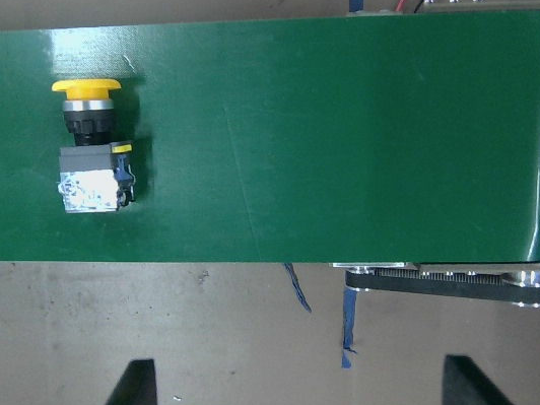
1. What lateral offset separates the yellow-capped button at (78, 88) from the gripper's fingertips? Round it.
Left: 5 inches
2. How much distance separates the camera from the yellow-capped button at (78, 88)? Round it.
Roughly 11 inches
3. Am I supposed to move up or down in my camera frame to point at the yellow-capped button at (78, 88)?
Up
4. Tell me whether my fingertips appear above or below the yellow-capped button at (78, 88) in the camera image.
Below
